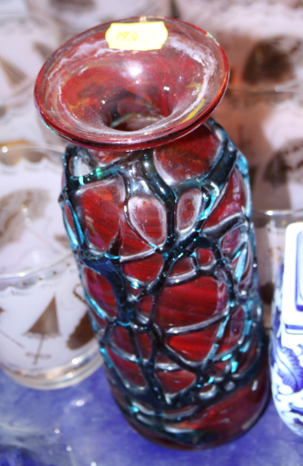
A ruler laid along the flared vase rim near <130, 136> would read about 59 mm.
Lengthwise, the yellow price sticker comes in at around 22 mm.
From the red glass vase near <162, 229> to the yellow price sticker near <137, 36> it is 71 mm.
